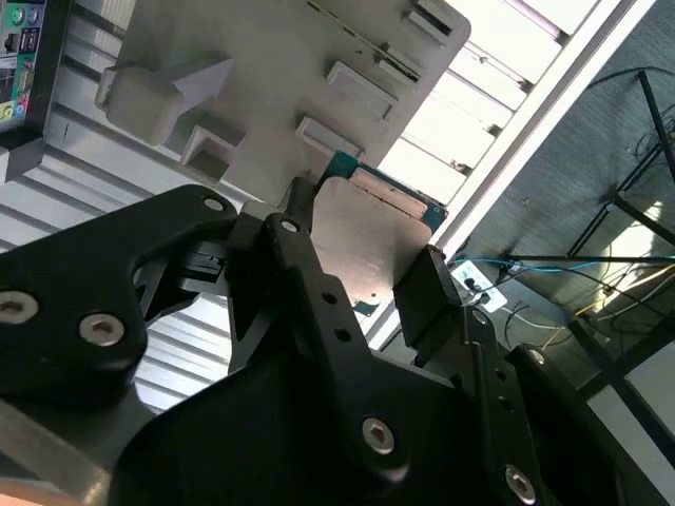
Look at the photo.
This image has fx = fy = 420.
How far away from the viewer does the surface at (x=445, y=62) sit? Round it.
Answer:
31 centimetres.
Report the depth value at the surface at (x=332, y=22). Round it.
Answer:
30 centimetres.
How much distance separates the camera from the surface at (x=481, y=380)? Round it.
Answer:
9 centimetres.
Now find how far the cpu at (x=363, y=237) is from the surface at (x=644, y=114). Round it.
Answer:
136 centimetres.
